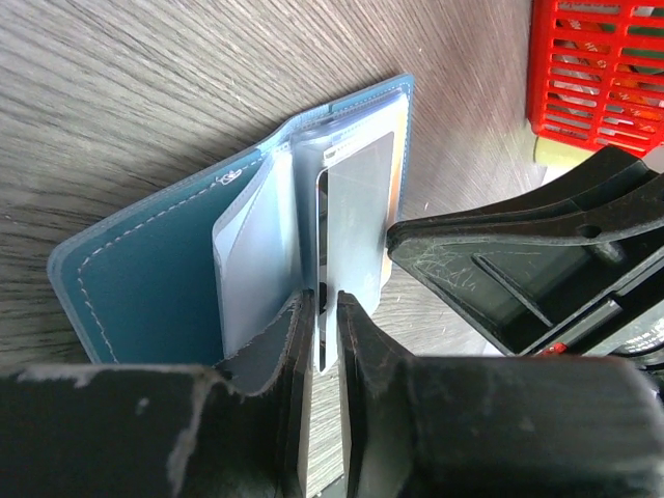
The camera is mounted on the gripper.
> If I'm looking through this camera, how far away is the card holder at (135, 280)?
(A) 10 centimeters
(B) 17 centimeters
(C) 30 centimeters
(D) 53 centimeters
(A) 10 centimeters
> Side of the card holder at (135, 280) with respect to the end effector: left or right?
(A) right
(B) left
(B) left
